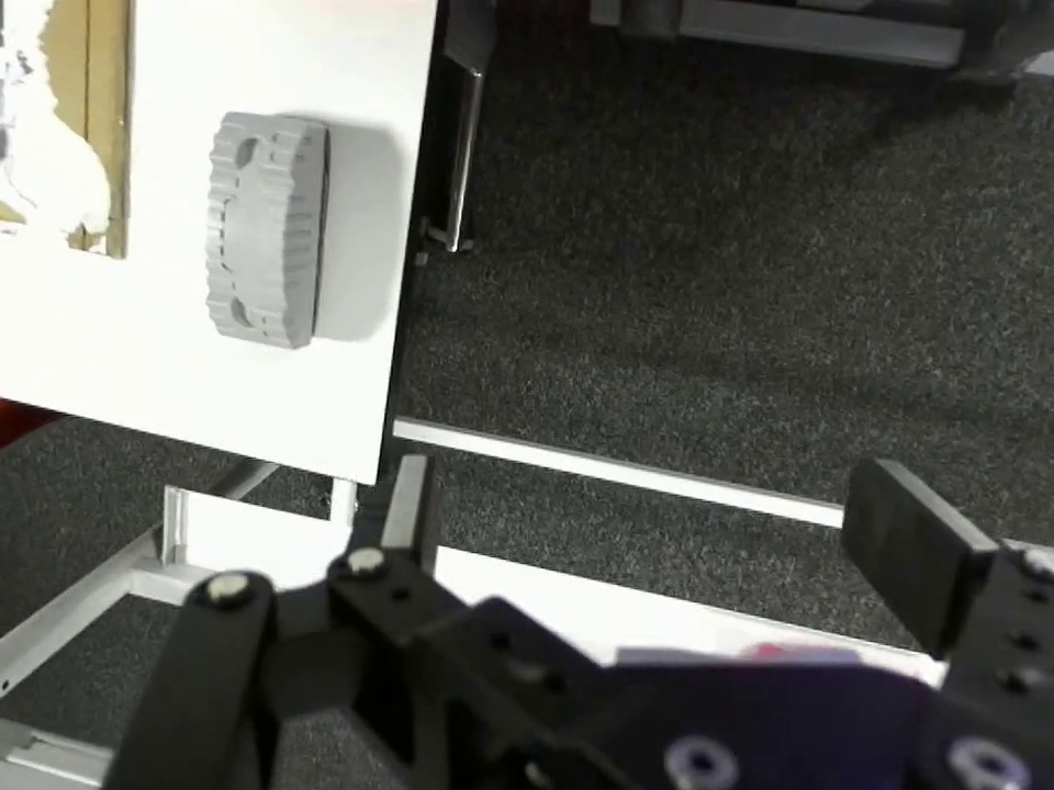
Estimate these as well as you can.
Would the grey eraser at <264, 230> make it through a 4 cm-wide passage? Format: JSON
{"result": false}

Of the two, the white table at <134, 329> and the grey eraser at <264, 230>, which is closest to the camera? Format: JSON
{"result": "grey eraser"}

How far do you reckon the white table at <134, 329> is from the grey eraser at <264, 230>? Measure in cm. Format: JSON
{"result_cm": 16.2}

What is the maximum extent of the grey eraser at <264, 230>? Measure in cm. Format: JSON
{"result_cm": 13.2}

